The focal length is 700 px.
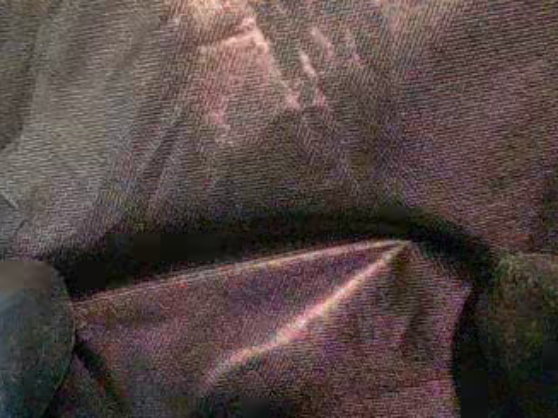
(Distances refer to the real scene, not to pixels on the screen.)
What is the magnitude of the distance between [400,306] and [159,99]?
0.047 metres

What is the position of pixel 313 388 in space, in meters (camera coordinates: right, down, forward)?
(0.005, 0.027, 0.103)

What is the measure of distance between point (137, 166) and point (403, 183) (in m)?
0.040

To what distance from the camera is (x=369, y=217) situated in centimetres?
10.5

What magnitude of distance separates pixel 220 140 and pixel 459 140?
1.37 inches

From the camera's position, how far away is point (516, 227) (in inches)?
4.14

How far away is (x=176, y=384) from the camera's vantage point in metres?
0.101

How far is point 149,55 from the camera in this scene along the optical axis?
10.0cm

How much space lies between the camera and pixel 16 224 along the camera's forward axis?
0.328ft

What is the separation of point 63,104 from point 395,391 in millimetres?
65

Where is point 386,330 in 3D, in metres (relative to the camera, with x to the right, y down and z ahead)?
(0.016, 0.018, 0.105)

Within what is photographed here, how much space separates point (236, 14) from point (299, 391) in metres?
0.056

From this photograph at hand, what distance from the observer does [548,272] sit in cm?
9.1

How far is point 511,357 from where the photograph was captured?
0.315 feet

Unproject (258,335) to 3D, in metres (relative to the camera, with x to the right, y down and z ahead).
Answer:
(-0.003, 0.019, 0.102)

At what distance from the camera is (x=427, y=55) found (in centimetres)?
10.0

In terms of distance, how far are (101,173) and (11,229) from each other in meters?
0.016

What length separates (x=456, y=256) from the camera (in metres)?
0.107
